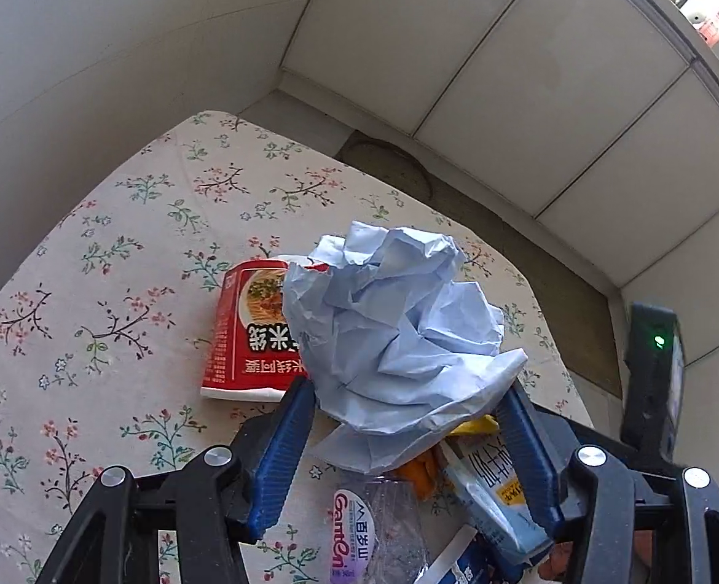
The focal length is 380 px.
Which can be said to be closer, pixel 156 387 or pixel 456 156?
pixel 156 387

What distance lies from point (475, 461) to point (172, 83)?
64.3 cm

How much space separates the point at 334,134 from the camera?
2.966ft

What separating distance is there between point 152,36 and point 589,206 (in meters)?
1.02

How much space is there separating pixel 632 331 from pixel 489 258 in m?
0.28

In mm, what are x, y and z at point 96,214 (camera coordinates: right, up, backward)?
(-226, 64, -259)

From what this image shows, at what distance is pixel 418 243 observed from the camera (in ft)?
0.34

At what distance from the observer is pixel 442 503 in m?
0.25

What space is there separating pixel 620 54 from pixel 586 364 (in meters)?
0.77

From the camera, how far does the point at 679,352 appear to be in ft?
0.46

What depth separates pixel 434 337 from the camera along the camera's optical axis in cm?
11.3

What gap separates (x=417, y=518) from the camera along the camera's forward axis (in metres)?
0.22

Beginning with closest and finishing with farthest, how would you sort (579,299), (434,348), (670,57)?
(434,348)
(670,57)
(579,299)

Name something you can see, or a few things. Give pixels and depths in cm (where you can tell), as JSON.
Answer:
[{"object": "floral table", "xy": [100, 268], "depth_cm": 23.9}, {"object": "crushed clear bottle", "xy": [376, 551]}, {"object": "crumpled light-blue paper ball", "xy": [396, 330], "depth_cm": 11.0}]

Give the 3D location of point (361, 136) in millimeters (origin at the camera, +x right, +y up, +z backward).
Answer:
(-3, 410, -942)

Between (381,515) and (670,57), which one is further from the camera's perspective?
(670,57)

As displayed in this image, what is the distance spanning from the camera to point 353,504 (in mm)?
193

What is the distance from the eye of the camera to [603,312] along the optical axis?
3.317 ft
